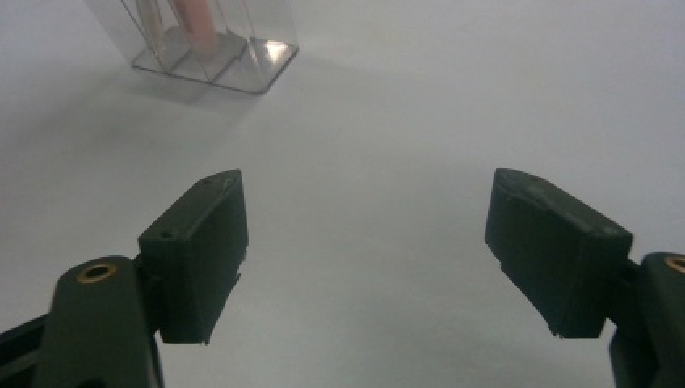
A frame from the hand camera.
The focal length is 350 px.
Query: the point at (170, 92) or the point at (453, 167) nearer to camera
Result: The point at (453, 167)
Query: Which is nearer to the camera, would you say: the point at (409, 223) or the point at (664, 84)?
Result: The point at (409, 223)
Query: Along the viewing direction, how far away is the point at (653, 126)?
Result: About 188 millimeters
Query: Along the viewing direction, how far away is the point at (163, 41)?
Result: About 233 millimeters
Query: Determine the distance from the point at (163, 41) to the point at (317, 125).
Result: About 121 millimeters
Query: Can you measure the point at (664, 84) to the point at (170, 92)?
Result: About 315 millimeters
